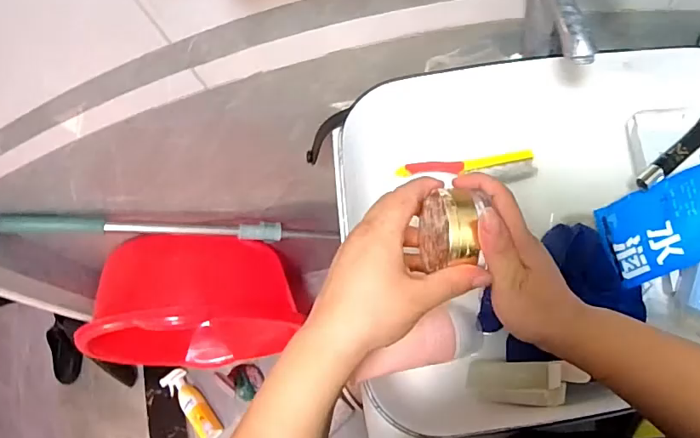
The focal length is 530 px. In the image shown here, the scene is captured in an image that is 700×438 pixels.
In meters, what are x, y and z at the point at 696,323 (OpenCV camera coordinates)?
(0.353, 0.103, 0.447)

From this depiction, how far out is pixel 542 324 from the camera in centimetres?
33.3

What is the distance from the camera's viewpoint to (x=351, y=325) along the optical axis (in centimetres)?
32.5

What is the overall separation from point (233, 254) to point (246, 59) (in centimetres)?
54.3

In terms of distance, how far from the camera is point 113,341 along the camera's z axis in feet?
4.007

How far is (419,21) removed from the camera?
22.70 inches

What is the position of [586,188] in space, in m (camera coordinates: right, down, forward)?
(0.274, -0.040, 0.571)

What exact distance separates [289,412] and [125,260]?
2.795 ft

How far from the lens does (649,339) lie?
0.302m

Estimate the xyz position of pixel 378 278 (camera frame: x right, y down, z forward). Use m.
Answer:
(0.018, 0.038, 0.332)

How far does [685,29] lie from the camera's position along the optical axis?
0.590 metres

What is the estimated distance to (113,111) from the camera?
0.666m

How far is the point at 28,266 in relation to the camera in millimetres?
1021

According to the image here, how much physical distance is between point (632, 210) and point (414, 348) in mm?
282

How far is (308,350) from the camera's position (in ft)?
1.083
